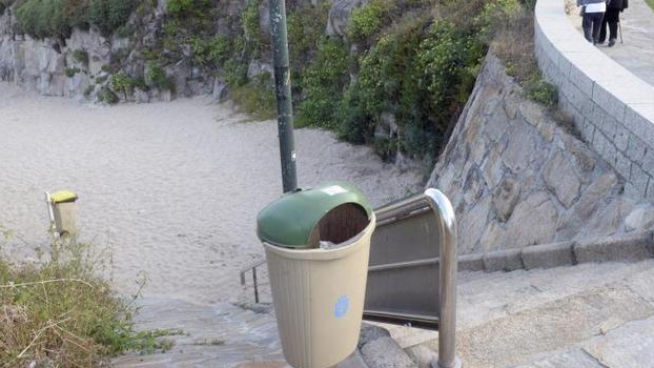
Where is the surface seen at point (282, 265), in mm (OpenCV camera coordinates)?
(-180, 332, 2833)

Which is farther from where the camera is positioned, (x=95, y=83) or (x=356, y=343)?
(x=95, y=83)

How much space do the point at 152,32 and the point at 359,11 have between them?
873 centimetres

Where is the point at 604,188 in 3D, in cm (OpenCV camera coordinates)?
(220, 4, 529)

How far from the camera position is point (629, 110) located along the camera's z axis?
4945 millimetres

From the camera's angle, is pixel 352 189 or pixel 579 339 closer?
pixel 352 189

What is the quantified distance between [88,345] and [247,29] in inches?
641

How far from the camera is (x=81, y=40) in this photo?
2292 centimetres

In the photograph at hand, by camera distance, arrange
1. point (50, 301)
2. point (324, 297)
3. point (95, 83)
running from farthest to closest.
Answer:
1. point (95, 83)
2. point (50, 301)
3. point (324, 297)

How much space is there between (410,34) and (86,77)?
14382mm

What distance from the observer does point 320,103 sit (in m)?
16.0

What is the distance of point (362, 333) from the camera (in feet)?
12.1

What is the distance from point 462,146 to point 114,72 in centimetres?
1567

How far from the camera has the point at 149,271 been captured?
33.9ft

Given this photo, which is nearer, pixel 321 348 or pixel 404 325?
pixel 321 348

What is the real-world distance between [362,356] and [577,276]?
1.80 metres

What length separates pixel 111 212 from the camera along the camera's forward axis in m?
12.9

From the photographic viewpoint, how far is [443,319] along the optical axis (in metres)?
3.24

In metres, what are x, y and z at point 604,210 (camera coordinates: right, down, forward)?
(2.13, 0.21, 5.14)

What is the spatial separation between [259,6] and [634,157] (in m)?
15.8

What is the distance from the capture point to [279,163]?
14.7 meters

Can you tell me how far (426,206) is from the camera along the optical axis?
3291 mm

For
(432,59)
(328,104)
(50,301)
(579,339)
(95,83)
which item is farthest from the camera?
(95,83)
